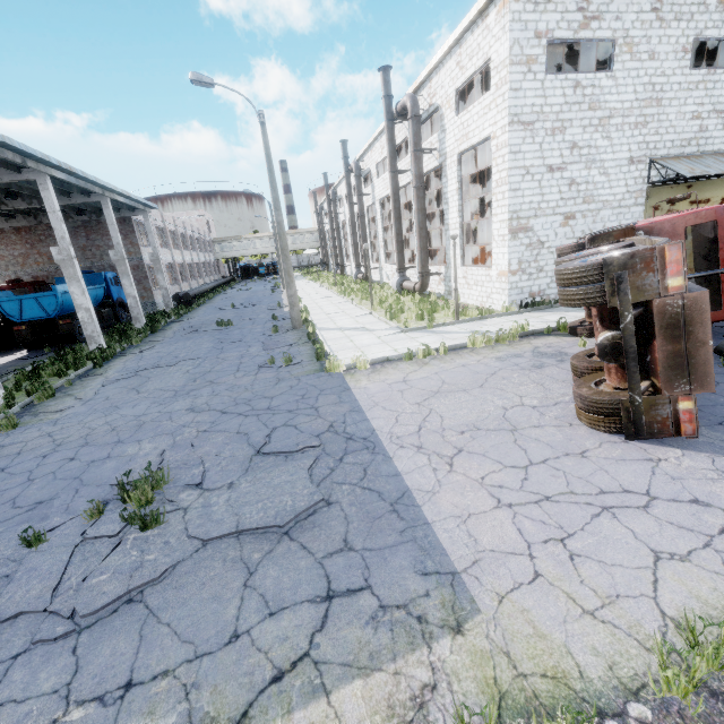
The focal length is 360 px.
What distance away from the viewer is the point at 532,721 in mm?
2500

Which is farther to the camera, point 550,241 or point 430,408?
point 550,241

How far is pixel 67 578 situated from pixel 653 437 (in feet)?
26.0

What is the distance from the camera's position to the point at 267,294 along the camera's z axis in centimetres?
3600

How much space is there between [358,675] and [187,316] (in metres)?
27.8

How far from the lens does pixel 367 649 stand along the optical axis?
3.07 m

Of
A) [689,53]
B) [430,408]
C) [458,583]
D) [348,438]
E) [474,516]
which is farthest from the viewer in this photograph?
[689,53]

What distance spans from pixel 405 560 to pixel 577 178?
16192mm

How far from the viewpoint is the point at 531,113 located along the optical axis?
13.2 m

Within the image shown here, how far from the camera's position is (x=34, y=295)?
1859 centimetres

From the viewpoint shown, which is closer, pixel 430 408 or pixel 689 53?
pixel 430 408

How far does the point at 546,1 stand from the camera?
12.4m

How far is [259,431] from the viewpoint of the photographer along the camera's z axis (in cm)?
715

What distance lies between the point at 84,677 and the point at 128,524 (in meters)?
2.05

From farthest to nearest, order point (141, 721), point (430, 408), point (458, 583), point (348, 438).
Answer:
point (430, 408) → point (348, 438) → point (458, 583) → point (141, 721)

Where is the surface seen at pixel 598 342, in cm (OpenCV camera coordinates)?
(362, -30, 552)

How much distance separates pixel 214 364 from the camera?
495 inches

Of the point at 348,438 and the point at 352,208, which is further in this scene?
the point at 352,208

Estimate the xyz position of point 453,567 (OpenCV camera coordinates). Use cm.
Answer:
(94, 212, 374)

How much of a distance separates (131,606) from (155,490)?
2177 mm

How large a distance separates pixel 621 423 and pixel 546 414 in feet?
3.89

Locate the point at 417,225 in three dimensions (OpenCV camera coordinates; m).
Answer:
(3.05, -7.41, 19.69)

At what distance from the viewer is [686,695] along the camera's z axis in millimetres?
2436
